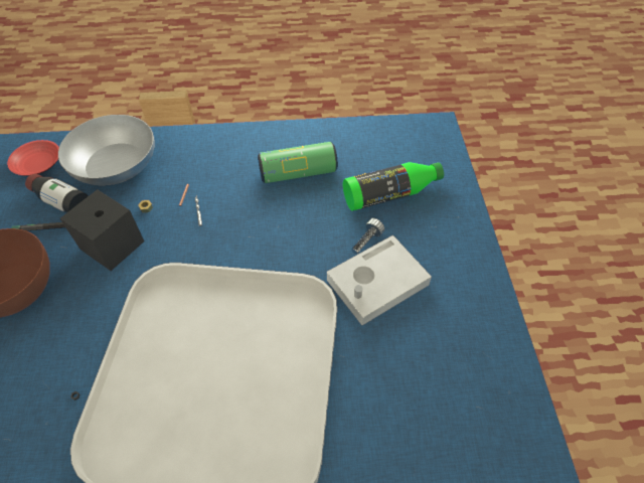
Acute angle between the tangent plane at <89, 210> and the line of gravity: 89°
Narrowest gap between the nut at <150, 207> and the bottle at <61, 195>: 8 cm
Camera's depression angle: 53°
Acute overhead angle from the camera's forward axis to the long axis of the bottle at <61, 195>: 60°
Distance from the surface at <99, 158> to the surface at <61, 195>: 13 cm
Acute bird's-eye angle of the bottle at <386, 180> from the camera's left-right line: 19°
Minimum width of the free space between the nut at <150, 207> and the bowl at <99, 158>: 5 cm
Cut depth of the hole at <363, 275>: 2 cm
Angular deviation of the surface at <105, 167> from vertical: 90°
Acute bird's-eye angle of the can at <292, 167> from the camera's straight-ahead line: 78°
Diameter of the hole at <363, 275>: 3 cm
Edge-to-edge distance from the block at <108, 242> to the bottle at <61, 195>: 5 cm
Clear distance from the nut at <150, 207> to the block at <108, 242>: 4 cm
